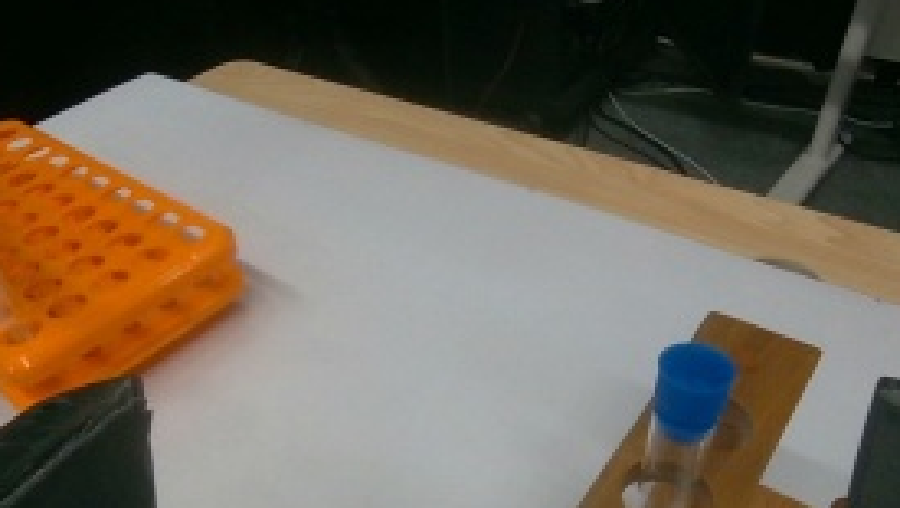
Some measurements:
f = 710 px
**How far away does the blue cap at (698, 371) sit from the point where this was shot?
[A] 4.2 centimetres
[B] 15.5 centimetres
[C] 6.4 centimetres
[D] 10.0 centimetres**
[B] 15.5 centimetres

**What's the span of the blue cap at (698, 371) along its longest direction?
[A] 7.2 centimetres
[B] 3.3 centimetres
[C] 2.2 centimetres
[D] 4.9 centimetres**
[C] 2.2 centimetres

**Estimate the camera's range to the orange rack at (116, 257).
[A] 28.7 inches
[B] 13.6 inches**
[B] 13.6 inches

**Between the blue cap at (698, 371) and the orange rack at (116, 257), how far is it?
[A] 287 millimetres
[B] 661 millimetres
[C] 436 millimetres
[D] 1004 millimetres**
[A] 287 millimetres

